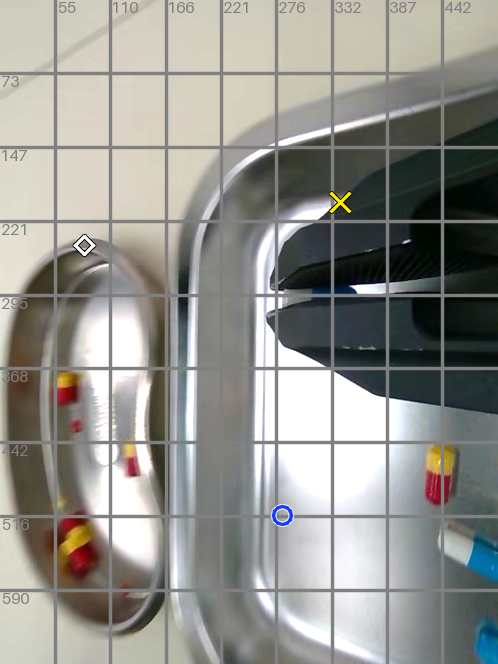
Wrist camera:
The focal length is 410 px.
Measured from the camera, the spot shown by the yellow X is 7.1 centimeters away.
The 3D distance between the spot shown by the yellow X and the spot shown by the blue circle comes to 14.3 centimeters.
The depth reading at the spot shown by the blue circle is 17.2 centimeters.
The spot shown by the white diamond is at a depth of 21.1 centimeters.
